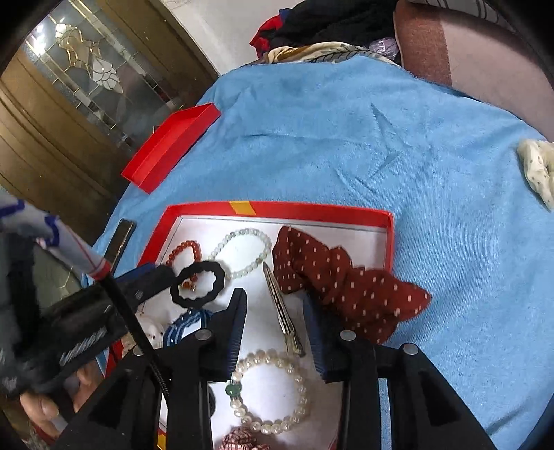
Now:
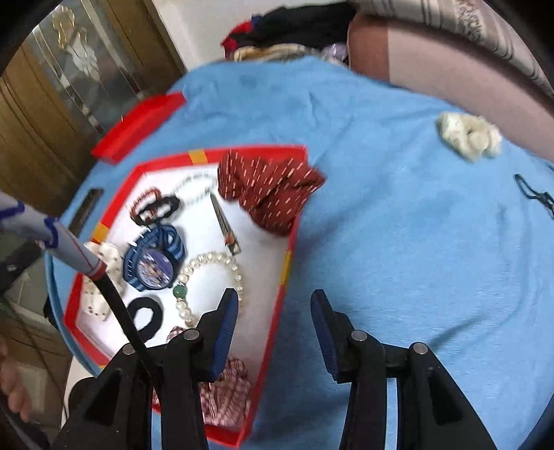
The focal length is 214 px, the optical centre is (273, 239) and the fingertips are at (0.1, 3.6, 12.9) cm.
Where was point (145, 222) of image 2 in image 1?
[185, 301]
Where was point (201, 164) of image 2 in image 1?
[248, 217]
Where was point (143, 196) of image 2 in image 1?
[180, 247]
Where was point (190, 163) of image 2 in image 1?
[233, 213]
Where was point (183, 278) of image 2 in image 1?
[237, 377]
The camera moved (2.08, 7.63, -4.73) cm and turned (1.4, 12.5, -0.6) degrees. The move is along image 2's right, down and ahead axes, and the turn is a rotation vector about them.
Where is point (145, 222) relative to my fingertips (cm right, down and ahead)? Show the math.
Match in image 1: (185, 301)
Lens distortion: too large to triangulate
Estimated depth ≈ 22.0 cm
Right of the camera ≈ -15.2 cm
Down from the camera ≈ -2.0 cm
From the fingertips = (right, down, depth) - fingertips = (-15.2, -2.0, 22.0) - (0.1, 3.6, 12.9) = (-15.3, -5.6, 9.1) cm
Would the fingertips close on that exact spot? no
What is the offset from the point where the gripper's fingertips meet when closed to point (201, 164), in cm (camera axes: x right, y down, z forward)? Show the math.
Match in image 1: (248, 217)
Lens distortion: too large to triangulate
Estimated depth ≈ 24.8 cm
Right of the camera ≈ -9.1 cm
Down from the camera ≈ -9.4 cm
From the fingertips = (right, down, depth) - fingertips = (-9.1, -9.4, 24.8) - (0.1, 3.6, 12.9) = (-9.2, -13.0, 11.9) cm
Would the fingertips close on that exact spot? no
